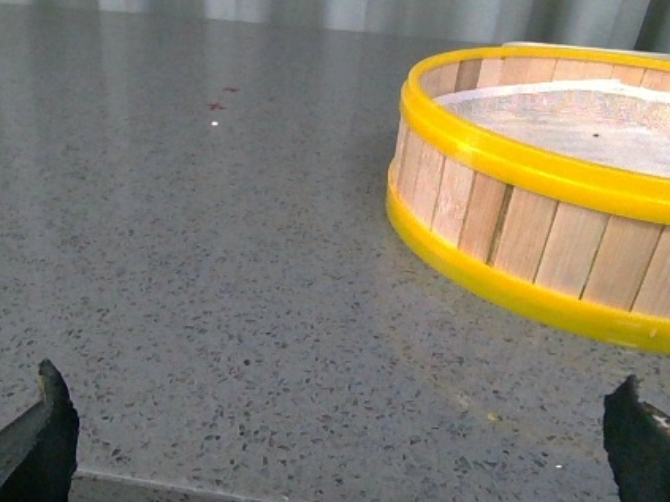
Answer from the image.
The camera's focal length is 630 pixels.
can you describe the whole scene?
a speckled grey stone-like surface fills most of the view, with a round container of light wooden slats and yellow rims on the right, partly cut off by the edge. a pale, ridged backdrop runs along the top, and a couple of small reddish marks and a white speck are on the surface toward the upper left. dark gripper fingertips poke in at the lower left and lower right.
Is the table at (91, 208) nearer to the camera than the spot at pixel (631, 181), or the other way round? Use a full sentence.
Depth-wise, of the spot at pixel (631, 181) and the table at (91, 208), the nearer is the spot at pixel (631, 181).
What is the true 3D distance from the table at (91, 208) to the spot at pixel (303, 190)? Use a full sentence.
Between the table at (91, 208) and the spot at pixel (303, 190), the distance is 11.3 cm.
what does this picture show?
a round wooden-slat container with yellow bands sits on a speckled grey surface, with two dark gripper fingertips at the bottom corners.
Work out how far the spot at pixel (43, 64) is from the camera's viewpoint. Use a full sentence.
The spot at pixel (43, 64) has a depth from the camera of 54.7 cm.
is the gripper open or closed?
it's open, with its two fingers wide apart.
